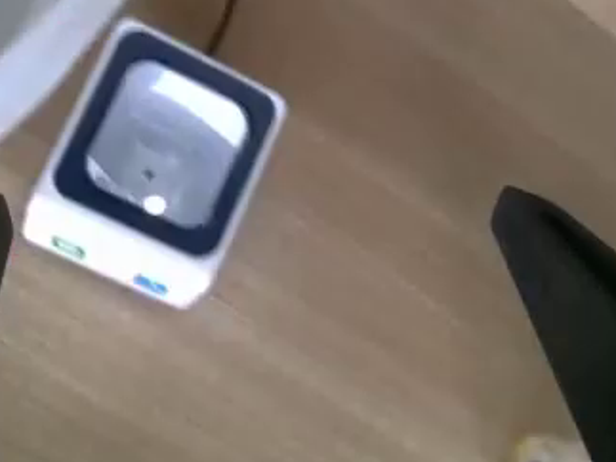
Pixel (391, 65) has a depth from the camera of 454 millimetres.
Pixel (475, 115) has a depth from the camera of 479 millimetres.
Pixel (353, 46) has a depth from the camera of 443 millimetres.
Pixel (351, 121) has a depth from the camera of 428 millimetres.
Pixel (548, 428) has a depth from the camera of 444 millimetres.
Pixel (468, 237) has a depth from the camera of 453 millimetres.
